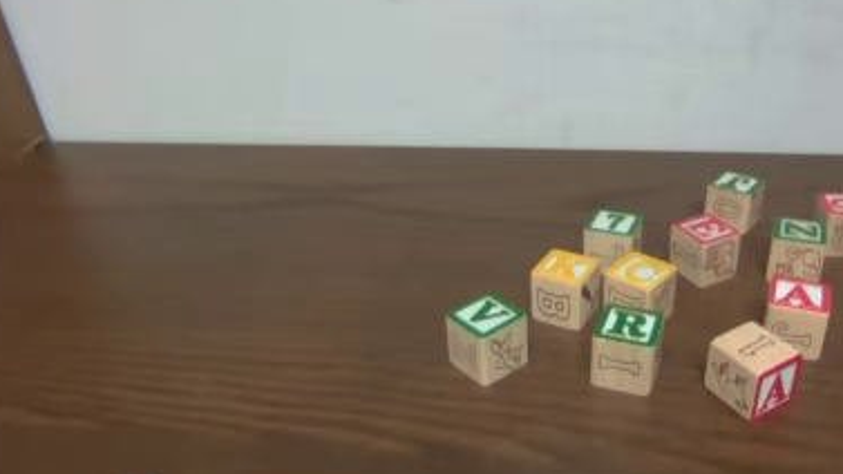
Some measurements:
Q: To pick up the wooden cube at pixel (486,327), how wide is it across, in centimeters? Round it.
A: 4cm
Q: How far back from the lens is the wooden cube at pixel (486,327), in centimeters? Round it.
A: 35cm
